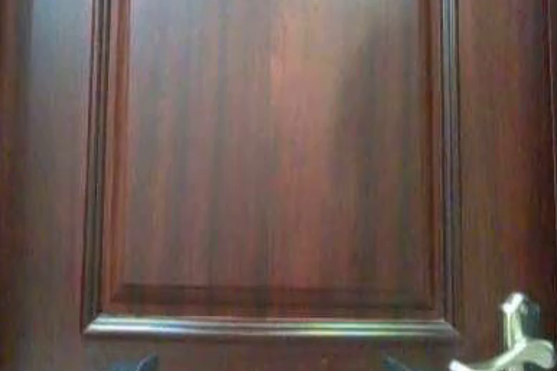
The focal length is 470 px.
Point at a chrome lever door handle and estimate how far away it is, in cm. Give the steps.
Position in the image: (537, 351)
Edges: (449, 367), (554, 352)
Apparent size = √((554 − 449)² + (367 − 352)²) = 106 px
Physical size ≈ 11.5 cm
Depth = focal length × physical size / apparent size = 470 × 11.5 / 106 = 51.0 cm
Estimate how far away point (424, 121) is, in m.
0.568
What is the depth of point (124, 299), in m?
0.548
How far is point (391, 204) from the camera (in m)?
0.560
